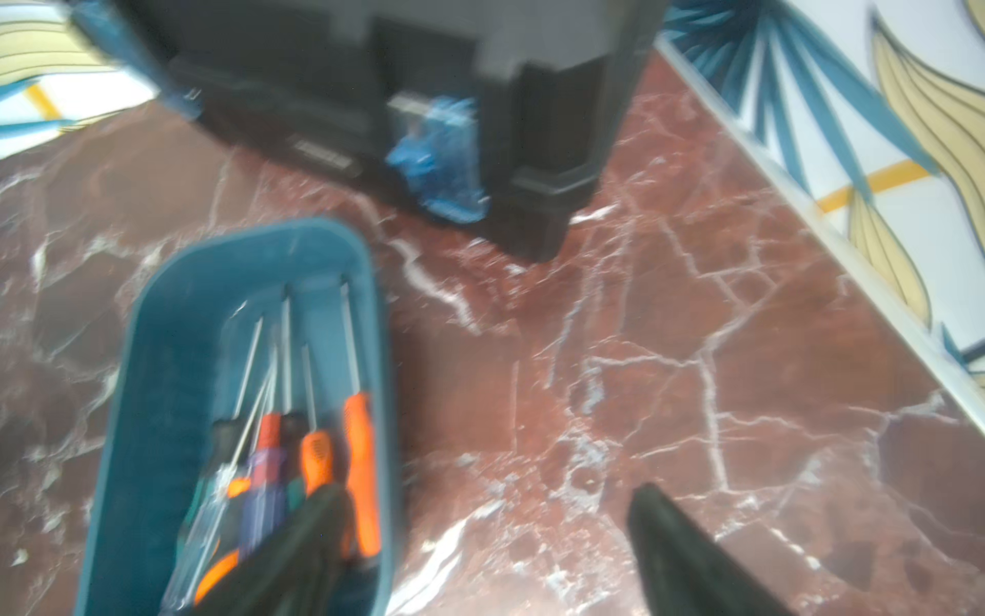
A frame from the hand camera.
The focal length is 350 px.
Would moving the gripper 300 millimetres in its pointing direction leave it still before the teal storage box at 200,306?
Nope.
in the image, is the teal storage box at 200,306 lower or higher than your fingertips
Higher.
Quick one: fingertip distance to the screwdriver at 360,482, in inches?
6.2 inches.
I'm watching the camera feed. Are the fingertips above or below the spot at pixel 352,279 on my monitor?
Below.
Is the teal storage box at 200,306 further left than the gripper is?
Yep.
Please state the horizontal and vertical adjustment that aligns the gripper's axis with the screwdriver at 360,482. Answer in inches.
3.1 inches left and 4.1 inches down.
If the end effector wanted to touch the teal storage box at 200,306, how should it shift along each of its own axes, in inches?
8.7 inches left, 1.3 inches down and 6.8 inches forward.
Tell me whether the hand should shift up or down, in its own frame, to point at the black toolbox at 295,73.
Up.
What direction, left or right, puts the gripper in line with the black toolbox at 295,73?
Left.
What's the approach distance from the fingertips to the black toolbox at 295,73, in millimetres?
168 millimetres.
